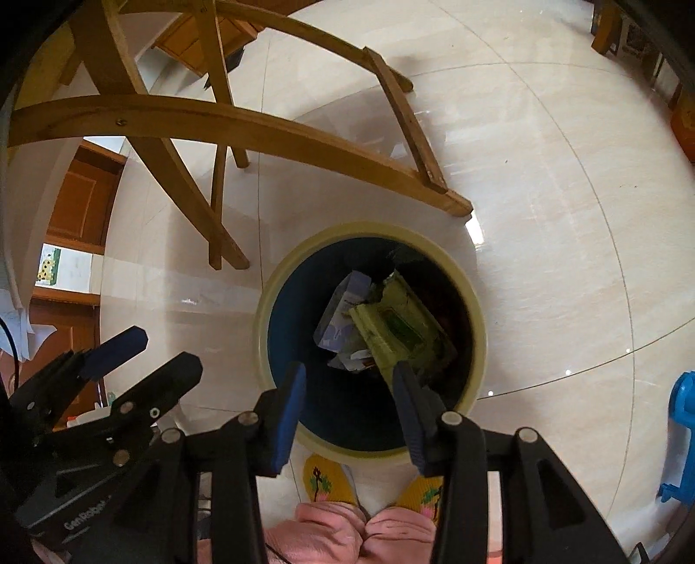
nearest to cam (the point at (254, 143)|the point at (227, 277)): The point at (254, 143).
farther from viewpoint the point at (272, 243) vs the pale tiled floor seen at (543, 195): The point at (272, 243).
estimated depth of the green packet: 33 cm.
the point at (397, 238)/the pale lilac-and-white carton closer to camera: The point at (397, 238).
